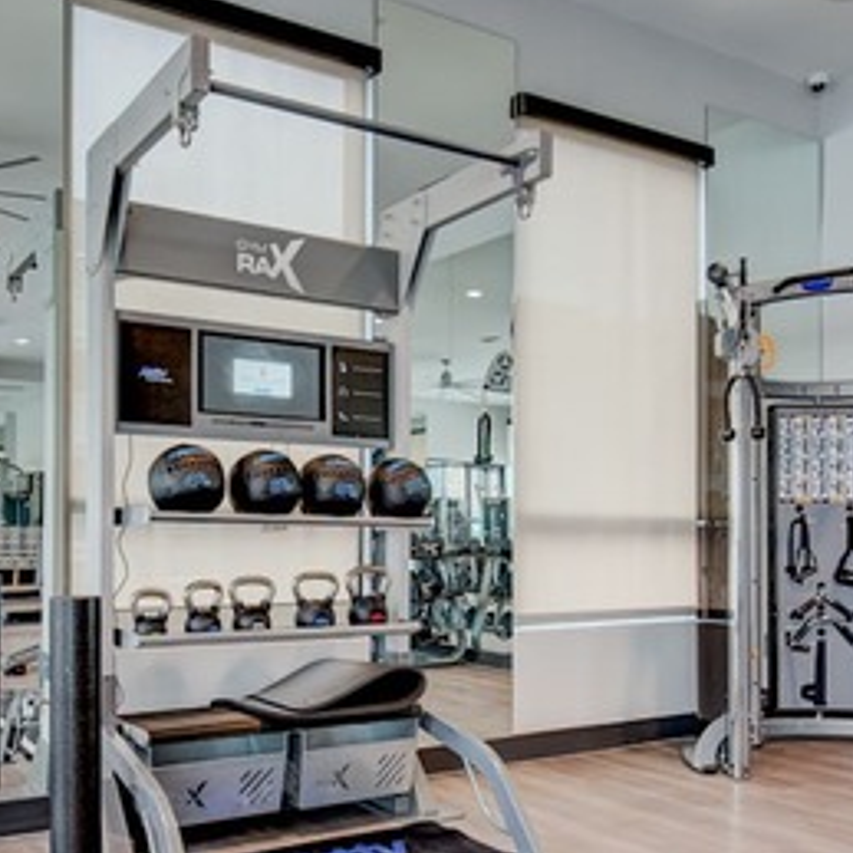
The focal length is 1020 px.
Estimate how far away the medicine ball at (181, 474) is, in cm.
357.8
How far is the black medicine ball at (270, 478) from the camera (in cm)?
370.5
